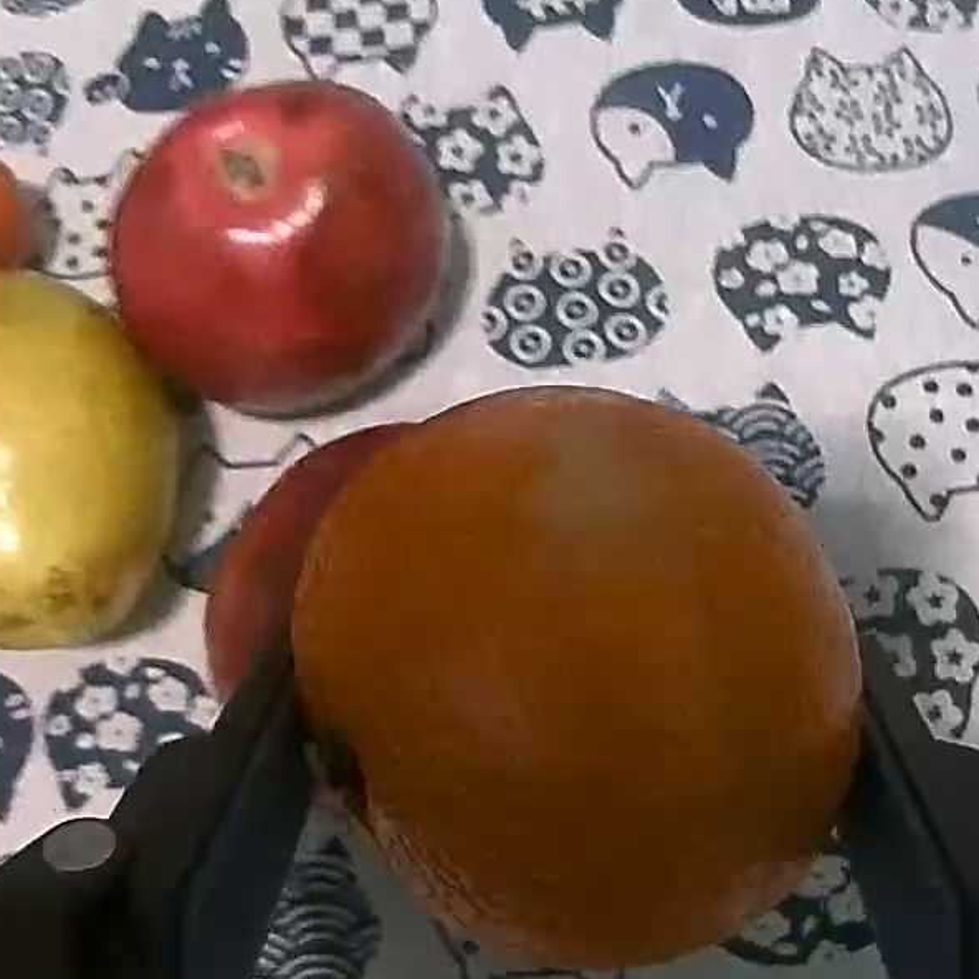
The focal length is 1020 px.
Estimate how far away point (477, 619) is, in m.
0.083
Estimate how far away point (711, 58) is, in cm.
25.1
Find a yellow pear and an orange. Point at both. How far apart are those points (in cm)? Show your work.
Yellow pear: pixel (37, 442), depth ≈ 17.0 cm
Orange: pixel (571, 637), depth ≈ 8.1 cm
Gap in the image plane ≈ 9.8 cm
Depth gap = 17.0 - 8.1 = 8.9 cm
Distance = √(gap in the image plane² + depth gap²) = √(9.8² + 8.9²) = 13.2 cm
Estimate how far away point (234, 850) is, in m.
0.077
